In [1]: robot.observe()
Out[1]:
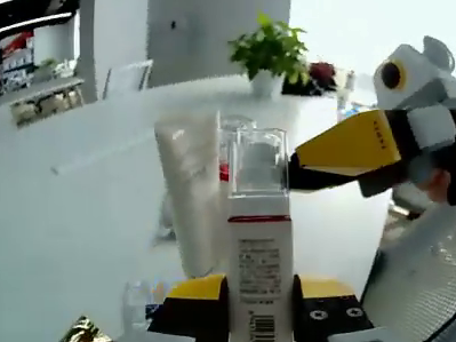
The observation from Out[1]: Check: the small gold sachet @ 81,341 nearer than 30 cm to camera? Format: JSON {"answer": true}
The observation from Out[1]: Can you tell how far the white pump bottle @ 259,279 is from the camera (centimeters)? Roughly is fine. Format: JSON {"answer_cm": 9}
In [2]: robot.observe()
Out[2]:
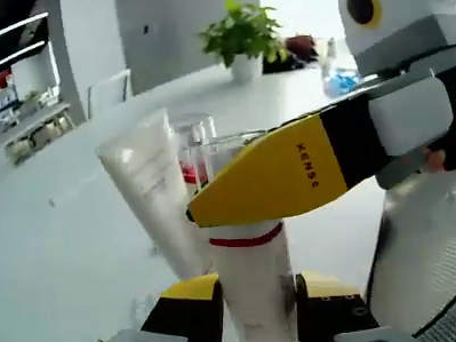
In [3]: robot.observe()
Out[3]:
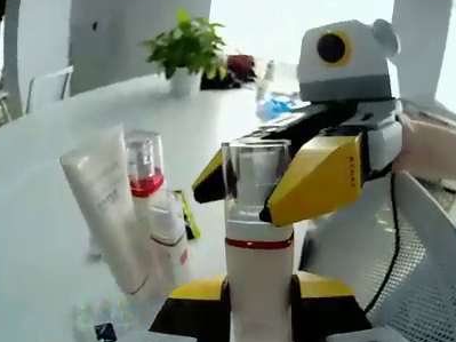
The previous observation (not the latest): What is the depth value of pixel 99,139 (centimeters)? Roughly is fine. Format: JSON {"answer_cm": 73}
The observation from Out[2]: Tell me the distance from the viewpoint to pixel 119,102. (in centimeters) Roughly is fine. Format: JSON {"answer_cm": 134}
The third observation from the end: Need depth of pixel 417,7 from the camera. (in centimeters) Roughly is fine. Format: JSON {"answer_cm": 125}
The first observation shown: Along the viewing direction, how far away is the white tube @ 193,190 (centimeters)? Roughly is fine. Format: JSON {"answer_cm": 17}
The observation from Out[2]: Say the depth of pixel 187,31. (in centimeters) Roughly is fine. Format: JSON {"answer_cm": 240}
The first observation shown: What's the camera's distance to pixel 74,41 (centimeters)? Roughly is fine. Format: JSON {"answer_cm": 386}
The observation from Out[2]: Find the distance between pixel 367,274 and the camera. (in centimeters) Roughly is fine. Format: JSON {"answer_cm": 21}
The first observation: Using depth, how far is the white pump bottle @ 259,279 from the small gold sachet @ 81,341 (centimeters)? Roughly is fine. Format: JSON {"answer_cm": 22}
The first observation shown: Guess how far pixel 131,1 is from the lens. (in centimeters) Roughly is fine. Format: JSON {"answer_cm": 204}
